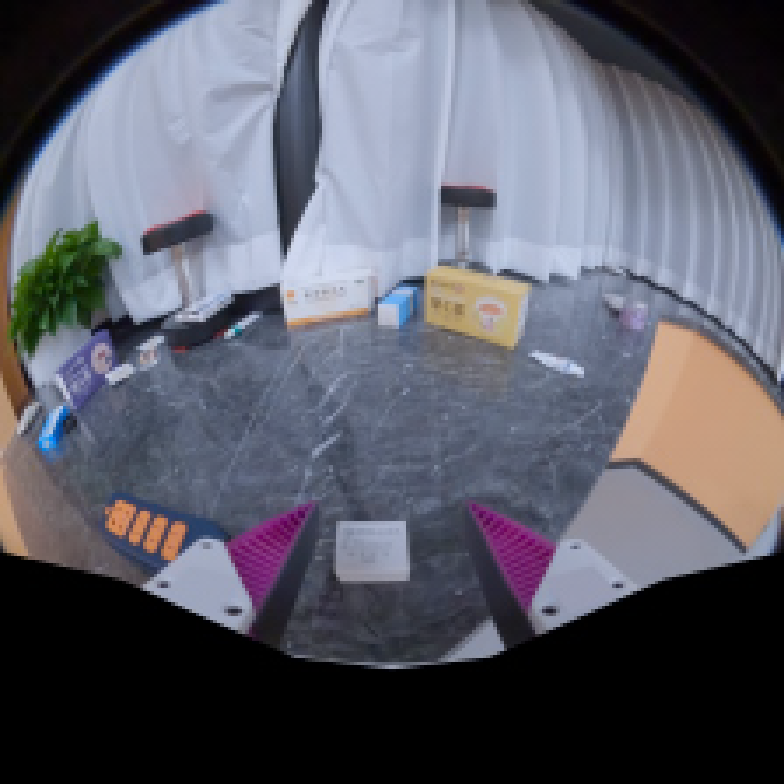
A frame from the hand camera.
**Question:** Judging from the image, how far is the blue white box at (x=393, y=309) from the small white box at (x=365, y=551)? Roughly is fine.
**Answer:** 42 centimetres

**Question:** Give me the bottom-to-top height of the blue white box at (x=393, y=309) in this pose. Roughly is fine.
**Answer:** 4 centimetres

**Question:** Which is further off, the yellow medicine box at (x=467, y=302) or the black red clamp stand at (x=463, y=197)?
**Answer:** the black red clamp stand

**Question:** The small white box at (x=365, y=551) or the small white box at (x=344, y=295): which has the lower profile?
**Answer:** the small white box at (x=365, y=551)

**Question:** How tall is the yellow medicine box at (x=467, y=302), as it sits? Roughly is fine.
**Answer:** 10 centimetres

